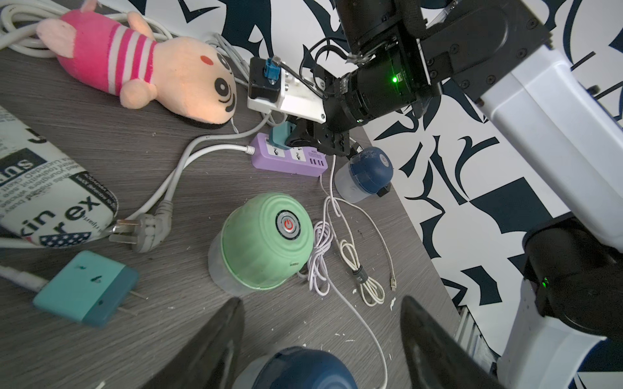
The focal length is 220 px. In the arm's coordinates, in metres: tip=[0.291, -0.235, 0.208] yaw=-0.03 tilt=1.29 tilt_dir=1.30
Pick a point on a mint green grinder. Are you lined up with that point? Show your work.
Mint green grinder: pixel (262, 245)
Going straight down, the gripper lands at: (187, 356)
Offset right in the image ≈ 0.005 m
Offset up in the image ≈ 0.064 m
Image right, in the arm's axes = (cos(yaw), sin(yaw)) = (cos(-0.03), sin(-0.03)) = (1.000, -0.030)
Image up, in the arm's axes = (-sin(yaw), cos(yaw)) = (0.030, 1.000)
Move = offset right × image right + offset up × image up = 0.005 × (1.000, -0.030) + 0.064 × (0.030, 1.000) = (0.007, 0.064) m
Target = tip + move = (0.291, -0.235) + (0.007, 0.064) = (0.298, -0.171) m
Length of the move = √(0.007² + 0.064²) = 0.064 m
Lined up (within 0.02 m)? 0.064 ≥ 0.02, so no
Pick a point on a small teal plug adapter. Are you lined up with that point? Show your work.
Small teal plug adapter: pixel (87, 290)
Going straight down, the gripper lands at: (187, 356)
Offset right in the image ≈ -0.091 m
Offset up in the image ≈ 0.030 m
Image right, in the arm's axes = (cos(yaw), sin(yaw)) = (cos(-0.03), sin(-0.03)) = (1.000, -0.030)
Image up, in the arm's axes = (-sin(yaw), cos(yaw)) = (0.030, 1.000)
Move = offset right × image right + offset up × image up = -0.091 × (1.000, -0.030) + 0.030 × (0.030, 1.000) = (-0.090, 0.033) m
Target = tip + move = (0.291, -0.235) + (-0.090, 0.033) = (0.201, -0.202) m
Length of the move = √((-0.090)² + 0.033²) = 0.096 m
Lined up (within 0.02 m)? 0.096 ≥ 0.02, so no
